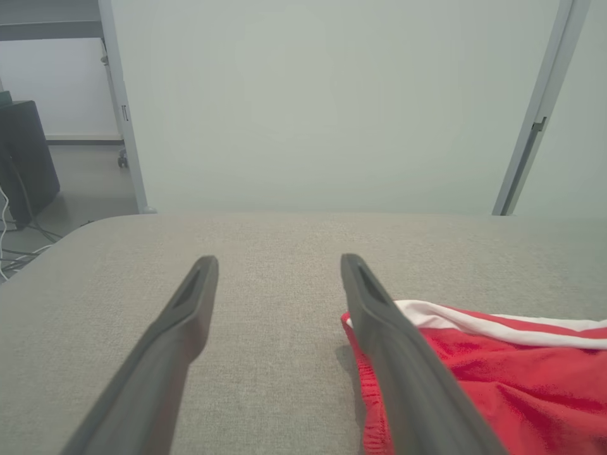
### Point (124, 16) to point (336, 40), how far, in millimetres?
467 mm

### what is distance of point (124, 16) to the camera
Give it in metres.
0.656 m

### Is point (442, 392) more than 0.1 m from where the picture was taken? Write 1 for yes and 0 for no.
0

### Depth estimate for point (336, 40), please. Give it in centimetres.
70.3 cm

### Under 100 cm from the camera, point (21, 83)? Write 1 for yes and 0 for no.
0

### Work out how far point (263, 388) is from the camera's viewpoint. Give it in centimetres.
22.8 cm

